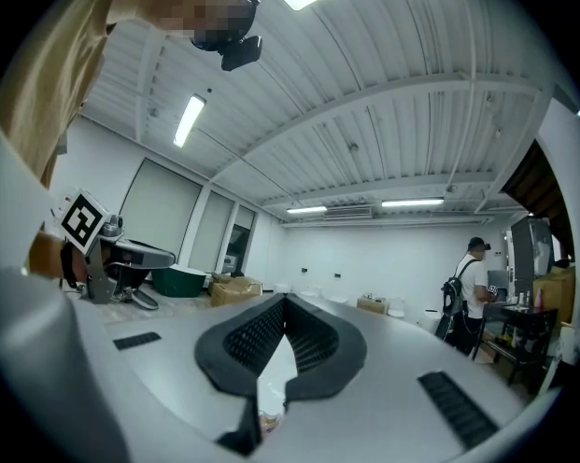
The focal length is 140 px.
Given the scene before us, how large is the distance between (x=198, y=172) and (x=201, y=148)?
2.307 feet

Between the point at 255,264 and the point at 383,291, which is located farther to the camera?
the point at 255,264

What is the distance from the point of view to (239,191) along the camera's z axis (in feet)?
12.180

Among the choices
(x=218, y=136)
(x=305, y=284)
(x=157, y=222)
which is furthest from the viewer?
(x=305, y=284)

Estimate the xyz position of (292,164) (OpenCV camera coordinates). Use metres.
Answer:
(0.053, -1.225, 2.434)

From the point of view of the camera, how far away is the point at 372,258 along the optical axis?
132.33 inches

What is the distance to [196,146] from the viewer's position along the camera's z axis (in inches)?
84.79

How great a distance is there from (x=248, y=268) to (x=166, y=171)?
11.185 feet

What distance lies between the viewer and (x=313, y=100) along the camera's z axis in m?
1.216

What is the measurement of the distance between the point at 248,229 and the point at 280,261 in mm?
1692

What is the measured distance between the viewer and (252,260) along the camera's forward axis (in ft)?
13.849

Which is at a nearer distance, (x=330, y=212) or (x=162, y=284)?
(x=162, y=284)

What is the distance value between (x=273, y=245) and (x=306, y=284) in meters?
1.724

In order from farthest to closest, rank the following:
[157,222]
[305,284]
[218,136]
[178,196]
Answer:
[305,284] > [178,196] > [157,222] > [218,136]

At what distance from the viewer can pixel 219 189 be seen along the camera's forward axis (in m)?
3.430

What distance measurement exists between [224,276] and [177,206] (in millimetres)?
1993

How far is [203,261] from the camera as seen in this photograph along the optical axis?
3291mm

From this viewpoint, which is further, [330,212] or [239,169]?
[330,212]

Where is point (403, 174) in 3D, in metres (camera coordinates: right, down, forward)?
(1.946, -0.966, 1.922)

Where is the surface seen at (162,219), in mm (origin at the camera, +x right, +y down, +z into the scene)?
(-2870, -246, 2508)

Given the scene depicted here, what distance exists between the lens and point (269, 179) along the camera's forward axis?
8.975 ft

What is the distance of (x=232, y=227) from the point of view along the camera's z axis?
3.778m

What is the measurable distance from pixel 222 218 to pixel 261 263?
6.046 feet
